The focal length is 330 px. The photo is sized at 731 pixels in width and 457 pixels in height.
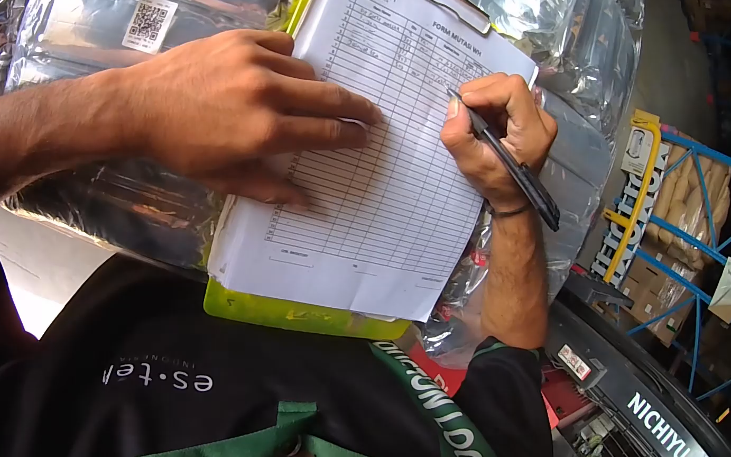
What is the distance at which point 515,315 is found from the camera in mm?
334

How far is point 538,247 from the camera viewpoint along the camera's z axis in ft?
1.004

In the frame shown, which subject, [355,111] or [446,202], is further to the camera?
[446,202]

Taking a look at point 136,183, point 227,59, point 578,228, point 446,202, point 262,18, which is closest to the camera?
point 227,59

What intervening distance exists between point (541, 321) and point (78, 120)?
460 mm

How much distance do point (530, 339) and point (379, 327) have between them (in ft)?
0.608

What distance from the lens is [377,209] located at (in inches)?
10.50

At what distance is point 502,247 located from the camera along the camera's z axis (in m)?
0.309

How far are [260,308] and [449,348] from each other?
0.276 meters

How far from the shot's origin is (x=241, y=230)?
0.235m

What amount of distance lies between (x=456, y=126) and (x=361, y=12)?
0.109 meters

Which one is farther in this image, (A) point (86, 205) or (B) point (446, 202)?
(B) point (446, 202)

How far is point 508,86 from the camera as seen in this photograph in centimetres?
19.7

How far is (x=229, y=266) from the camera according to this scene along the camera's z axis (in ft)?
0.807

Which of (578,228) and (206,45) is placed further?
(578,228)

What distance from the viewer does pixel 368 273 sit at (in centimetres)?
29.3

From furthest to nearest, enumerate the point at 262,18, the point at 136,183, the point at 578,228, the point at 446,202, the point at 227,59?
1. the point at 578,228
2. the point at 446,202
3. the point at 136,183
4. the point at 262,18
5. the point at 227,59

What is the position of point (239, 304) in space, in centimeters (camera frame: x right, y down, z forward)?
(-11.5, 7.2, 28.1)

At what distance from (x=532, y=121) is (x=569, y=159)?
0.232 m

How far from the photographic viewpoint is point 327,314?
12.47 inches

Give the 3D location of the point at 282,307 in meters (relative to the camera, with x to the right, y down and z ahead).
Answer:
(-0.078, 0.076, 0.297)

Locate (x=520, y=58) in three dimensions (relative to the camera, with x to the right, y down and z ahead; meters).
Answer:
(0.157, -0.158, 0.259)

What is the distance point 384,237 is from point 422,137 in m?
0.090
